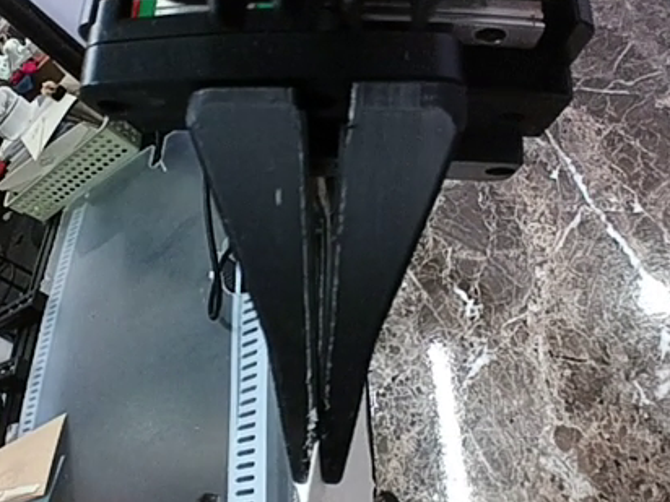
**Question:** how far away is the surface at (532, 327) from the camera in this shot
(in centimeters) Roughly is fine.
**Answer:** 35 centimeters

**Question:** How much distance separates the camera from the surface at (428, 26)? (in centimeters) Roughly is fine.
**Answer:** 10 centimeters

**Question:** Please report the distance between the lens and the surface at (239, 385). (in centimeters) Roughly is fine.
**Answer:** 45 centimeters

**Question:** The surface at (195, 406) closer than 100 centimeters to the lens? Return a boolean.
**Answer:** True

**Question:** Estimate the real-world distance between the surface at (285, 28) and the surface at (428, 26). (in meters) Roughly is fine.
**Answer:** 0.03 meters

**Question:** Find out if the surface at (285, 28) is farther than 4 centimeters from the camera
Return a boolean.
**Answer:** True

